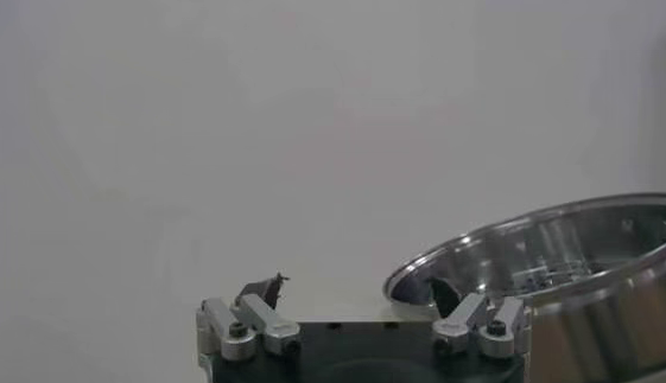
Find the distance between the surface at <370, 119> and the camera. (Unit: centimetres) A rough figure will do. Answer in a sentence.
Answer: The surface at <370, 119> has a depth from the camera of 70 cm.
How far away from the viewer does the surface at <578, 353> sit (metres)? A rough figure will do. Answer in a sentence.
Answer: Seen from the camera, the surface at <578, 353> lies at a depth of 0.26 m.
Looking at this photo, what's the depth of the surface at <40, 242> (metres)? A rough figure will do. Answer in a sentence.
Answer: The estimated depth of the surface at <40, 242> from the camera is 0.60 m.
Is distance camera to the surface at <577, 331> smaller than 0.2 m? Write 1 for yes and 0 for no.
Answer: 0
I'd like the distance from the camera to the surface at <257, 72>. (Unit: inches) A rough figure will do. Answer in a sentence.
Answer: The surface at <257, 72> sits 26 in from the camera.
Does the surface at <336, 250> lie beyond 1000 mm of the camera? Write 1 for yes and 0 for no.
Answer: 0
